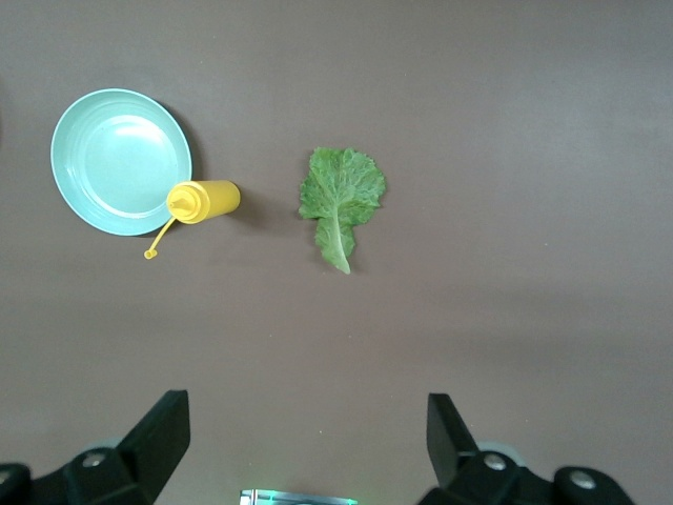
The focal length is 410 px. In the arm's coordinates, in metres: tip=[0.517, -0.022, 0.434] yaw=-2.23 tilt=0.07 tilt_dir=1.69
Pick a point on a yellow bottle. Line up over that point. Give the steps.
Yellow bottle: pixel (195, 202)
Spot straight below the gripper: (342, 249)
Offset right in the image ≈ -0.155 m
Offset up in the image ≈ 0.071 m
Image right, in the arm's axes = (cos(yaw), sin(yaw)) = (cos(-2.23), sin(-2.23)) = (-0.612, -0.790)
Image up, in the arm's axes = (-sin(yaw), cos(yaw)) = (0.790, -0.612)
Move = offset right · image right + offset up · image up = -0.155 · (-0.612, -0.790) + 0.071 · (0.790, -0.612) = (0.151, 0.079) m
Target = tip + move = (0.517, -0.022) + (0.151, 0.079) = (0.668, 0.057) m
Length of the move = √(0.151² + 0.079²) = 0.170 m
Lined up already (within 0.02 m)? 0.170 ≥ 0.02, so no
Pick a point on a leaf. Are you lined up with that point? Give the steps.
Leaf: pixel (344, 184)
Spot straight below the gripper: (342, 249)
Offset right in the image ≈ 0.003 m
Offset up in the image ≈ 0.088 m
Image right, in the arm's axes = (cos(yaw), sin(yaw)) = (cos(-2.23), sin(-2.23)) = (-0.612, -0.790)
Image up, in the arm's axes = (-sin(yaw), cos(yaw)) = (0.790, -0.612)
Move = offset right · image right + offset up · image up = 0.003 · (-0.612, -0.790) + 0.088 · (0.790, -0.612) = (0.068, -0.056) m
Target = tip + move = (0.517, -0.022) + (0.068, -0.056) = (0.585, -0.078) m
Length of the move = √(0.068² + (-0.056)²) = 0.088 m
Lined up (within 0.02 m)? 0.088 ≥ 0.02, so no
